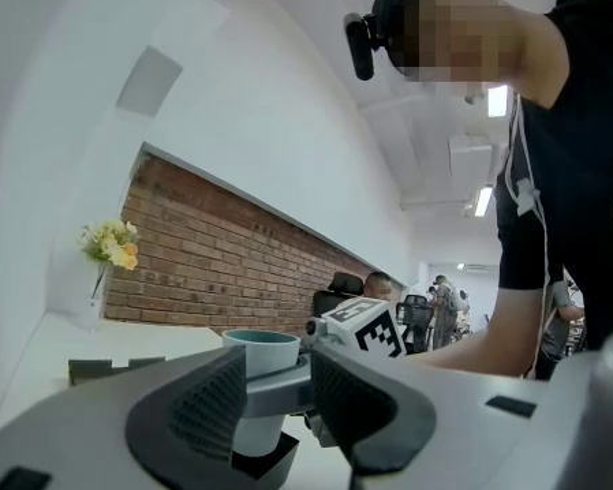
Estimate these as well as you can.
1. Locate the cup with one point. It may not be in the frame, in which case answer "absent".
260,348
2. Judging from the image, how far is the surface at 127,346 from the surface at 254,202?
0.864 m
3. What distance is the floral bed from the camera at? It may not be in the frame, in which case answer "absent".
absent
